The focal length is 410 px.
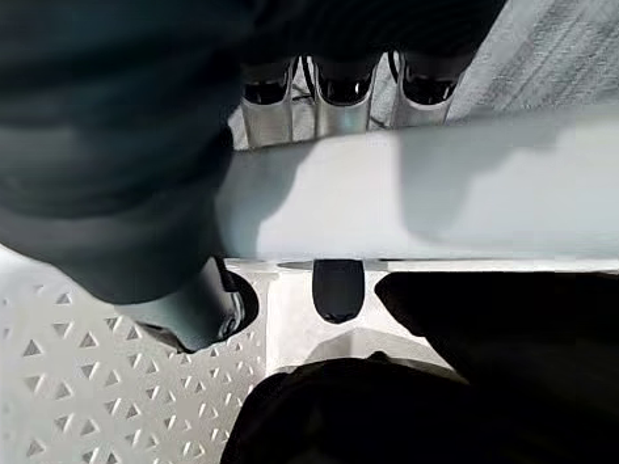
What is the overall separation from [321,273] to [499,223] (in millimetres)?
62

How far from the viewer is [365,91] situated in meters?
0.11

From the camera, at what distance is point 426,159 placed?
75mm

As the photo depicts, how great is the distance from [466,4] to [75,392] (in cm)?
17.3

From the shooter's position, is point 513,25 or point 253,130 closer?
point 253,130

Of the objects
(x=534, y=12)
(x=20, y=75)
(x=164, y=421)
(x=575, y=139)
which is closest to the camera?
(x=20, y=75)

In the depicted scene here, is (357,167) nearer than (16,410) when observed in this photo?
Yes

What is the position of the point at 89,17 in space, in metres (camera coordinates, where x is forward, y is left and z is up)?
(0.040, 0.020, 0.020)

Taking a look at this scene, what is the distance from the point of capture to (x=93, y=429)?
0.16 metres

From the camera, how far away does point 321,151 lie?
8.2 cm

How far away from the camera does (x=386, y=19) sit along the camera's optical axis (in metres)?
0.07

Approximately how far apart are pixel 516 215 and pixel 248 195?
51 mm

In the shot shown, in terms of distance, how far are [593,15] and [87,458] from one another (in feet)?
2.71

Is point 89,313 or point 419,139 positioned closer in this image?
point 419,139

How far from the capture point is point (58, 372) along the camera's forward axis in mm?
146

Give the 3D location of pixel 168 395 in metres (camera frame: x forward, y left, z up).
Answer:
(0.205, 0.073, -0.084)

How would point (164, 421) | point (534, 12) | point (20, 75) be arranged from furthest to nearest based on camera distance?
point (534, 12)
point (164, 421)
point (20, 75)

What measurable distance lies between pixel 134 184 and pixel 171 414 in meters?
0.19

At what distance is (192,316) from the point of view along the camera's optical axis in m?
0.08

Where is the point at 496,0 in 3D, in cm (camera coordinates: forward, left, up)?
(7.3, -3.1, 3.9)

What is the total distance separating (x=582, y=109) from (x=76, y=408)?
18.2cm

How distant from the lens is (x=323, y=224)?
0.08 m

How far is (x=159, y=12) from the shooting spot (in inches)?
1.73
